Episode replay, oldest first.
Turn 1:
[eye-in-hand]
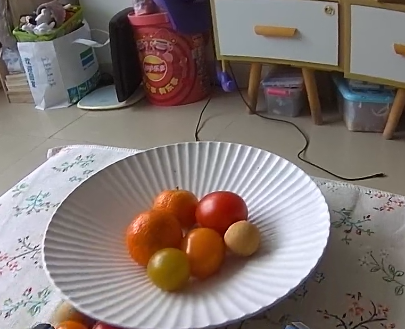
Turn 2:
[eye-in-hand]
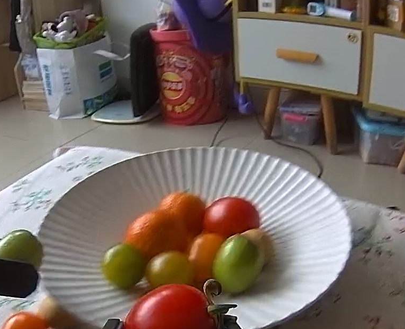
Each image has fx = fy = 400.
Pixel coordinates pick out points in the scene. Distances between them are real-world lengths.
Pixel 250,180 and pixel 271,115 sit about 942 mm from each other.
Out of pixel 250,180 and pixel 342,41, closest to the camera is pixel 250,180.
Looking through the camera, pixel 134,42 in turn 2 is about 1285 mm away.
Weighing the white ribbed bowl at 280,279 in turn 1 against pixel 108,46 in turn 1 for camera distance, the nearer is the white ribbed bowl at 280,279 in turn 1.
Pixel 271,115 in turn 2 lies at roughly 1232 mm from the camera.
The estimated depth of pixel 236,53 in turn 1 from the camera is 1158 mm.
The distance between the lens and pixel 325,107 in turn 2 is 1113 mm.
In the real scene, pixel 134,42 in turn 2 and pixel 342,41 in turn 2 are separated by 673 mm, point to point.
